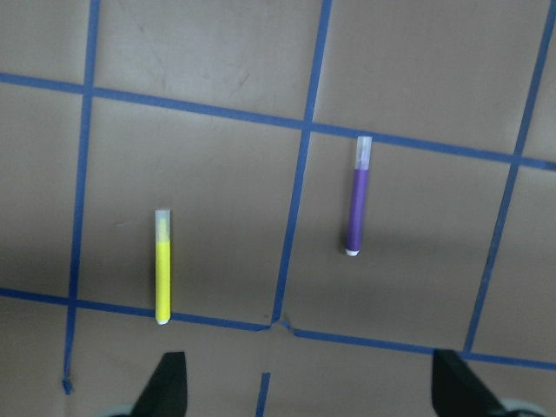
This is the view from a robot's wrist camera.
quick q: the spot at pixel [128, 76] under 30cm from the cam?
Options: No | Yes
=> No
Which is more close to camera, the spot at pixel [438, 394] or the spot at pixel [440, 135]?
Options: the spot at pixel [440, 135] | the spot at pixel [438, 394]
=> the spot at pixel [438, 394]
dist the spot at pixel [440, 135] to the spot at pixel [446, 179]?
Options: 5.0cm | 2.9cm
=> 5.0cm
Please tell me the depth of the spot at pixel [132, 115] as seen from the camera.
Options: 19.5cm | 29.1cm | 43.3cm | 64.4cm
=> 43.3cm
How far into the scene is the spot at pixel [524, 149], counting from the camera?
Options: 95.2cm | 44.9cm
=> 44.9cm
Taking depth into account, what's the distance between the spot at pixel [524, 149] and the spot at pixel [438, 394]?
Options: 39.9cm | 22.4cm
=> 39.9cm
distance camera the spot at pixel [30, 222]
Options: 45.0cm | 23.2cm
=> 45.0cm
